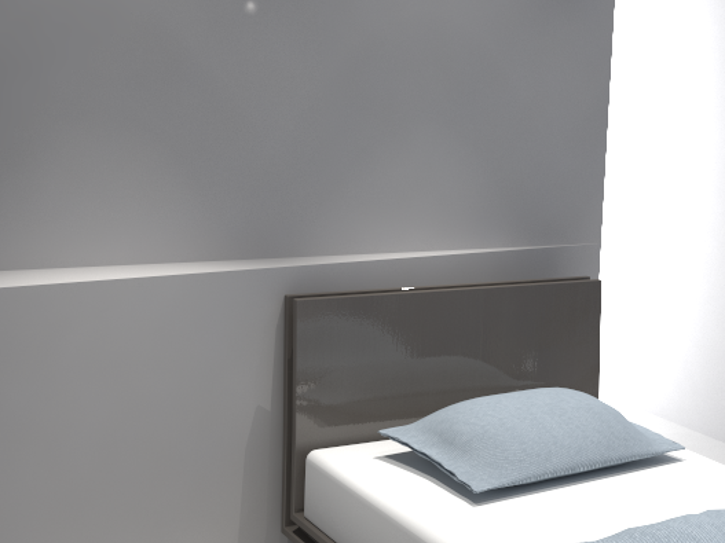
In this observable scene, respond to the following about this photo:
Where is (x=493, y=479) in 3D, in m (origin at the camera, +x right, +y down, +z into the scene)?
(0.32, 0.50, 2.96)

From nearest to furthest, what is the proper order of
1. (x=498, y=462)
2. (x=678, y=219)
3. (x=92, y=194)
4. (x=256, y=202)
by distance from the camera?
(x=498, y=462)
(x=92, y=194)
(x=256, y=202)
(x=678, y=219)

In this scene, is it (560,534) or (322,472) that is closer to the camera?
(560,534)

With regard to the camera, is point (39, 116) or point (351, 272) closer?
point (39, 116)

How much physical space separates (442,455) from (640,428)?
0.65 meters

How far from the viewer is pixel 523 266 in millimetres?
3823

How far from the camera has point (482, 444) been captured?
10.0 ft

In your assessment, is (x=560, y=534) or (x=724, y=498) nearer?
(x=560, y=534)

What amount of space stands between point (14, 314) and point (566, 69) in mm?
1860

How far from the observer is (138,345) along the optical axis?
3139 millimetres

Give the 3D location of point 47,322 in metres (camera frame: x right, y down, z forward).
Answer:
(-0.75, 0.12, 3.00)

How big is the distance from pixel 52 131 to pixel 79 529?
3.29 ft

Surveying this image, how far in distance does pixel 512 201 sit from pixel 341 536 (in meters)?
1.24

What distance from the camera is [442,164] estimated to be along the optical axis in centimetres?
367

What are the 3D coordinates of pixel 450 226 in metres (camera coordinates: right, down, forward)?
(0.27, -0.14, 3.72)

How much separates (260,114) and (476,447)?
109 cm

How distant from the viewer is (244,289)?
3.28 meters

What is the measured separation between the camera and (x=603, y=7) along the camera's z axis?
3.85 m

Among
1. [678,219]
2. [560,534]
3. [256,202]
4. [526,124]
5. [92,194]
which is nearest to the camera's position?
[560,534]

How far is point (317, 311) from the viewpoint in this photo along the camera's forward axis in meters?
3.31

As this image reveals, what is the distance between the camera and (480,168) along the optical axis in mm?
3739

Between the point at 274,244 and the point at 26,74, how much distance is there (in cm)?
82

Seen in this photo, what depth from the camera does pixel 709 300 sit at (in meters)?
4.92
